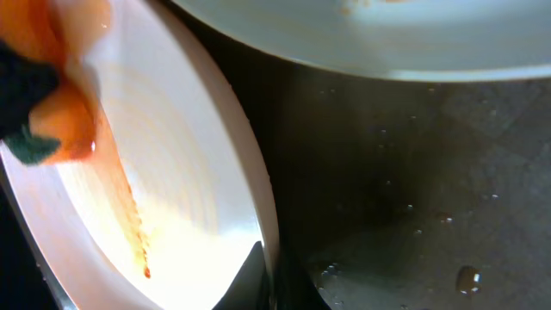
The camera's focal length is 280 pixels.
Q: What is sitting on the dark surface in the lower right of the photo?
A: Drops of liquid
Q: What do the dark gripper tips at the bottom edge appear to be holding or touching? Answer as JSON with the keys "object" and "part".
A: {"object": "white dish", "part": "rim"}
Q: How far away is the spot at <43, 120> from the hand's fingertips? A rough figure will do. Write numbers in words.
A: Five inches
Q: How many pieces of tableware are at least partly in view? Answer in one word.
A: Two
